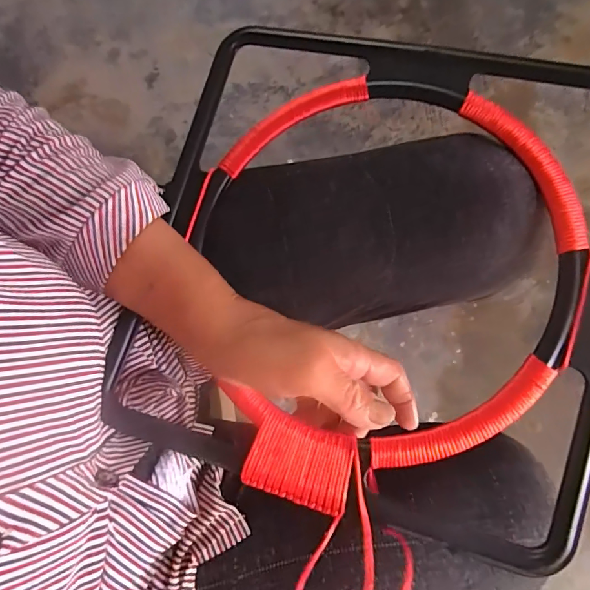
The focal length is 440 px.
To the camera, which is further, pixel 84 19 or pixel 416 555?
pixel 84 19

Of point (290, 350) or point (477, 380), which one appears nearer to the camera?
point (290, 350)

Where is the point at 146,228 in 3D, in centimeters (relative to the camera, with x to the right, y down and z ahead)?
(-9.5, -4.3, 28.1)

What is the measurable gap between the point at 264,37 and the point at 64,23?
2.602 ft

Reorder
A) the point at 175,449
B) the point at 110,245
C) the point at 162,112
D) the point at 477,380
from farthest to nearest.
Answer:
the point at 162,112 → the point at 477,380 → the point at 175,449 → the point at 110,245

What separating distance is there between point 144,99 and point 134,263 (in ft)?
2.325

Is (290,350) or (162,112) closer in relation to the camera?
(290,350)

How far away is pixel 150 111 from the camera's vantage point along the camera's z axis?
2.734 feet

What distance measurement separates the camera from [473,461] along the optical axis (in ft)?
1.163

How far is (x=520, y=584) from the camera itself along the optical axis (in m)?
0.334

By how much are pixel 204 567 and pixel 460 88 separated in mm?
383

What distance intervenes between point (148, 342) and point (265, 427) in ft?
0.365

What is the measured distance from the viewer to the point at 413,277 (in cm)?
30.1

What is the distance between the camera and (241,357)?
0.808ft

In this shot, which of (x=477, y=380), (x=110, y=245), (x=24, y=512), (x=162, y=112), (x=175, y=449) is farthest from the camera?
(x=162, y=112)

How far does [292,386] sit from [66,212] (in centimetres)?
17.7

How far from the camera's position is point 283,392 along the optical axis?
0.245 metres

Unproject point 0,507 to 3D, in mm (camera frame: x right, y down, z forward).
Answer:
(-136, 98, 207)

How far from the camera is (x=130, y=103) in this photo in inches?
33.38

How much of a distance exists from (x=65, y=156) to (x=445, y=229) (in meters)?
0.249

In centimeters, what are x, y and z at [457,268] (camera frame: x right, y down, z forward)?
(11.0, -1.9, 29.1)

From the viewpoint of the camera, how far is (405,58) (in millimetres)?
314

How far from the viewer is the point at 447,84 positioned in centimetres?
30.4
